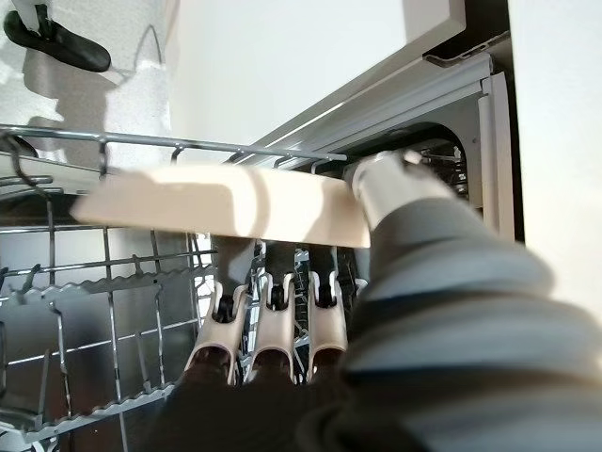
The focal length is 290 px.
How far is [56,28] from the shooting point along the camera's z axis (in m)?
0.592

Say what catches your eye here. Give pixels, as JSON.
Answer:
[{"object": "plate", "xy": [217, 207]}]
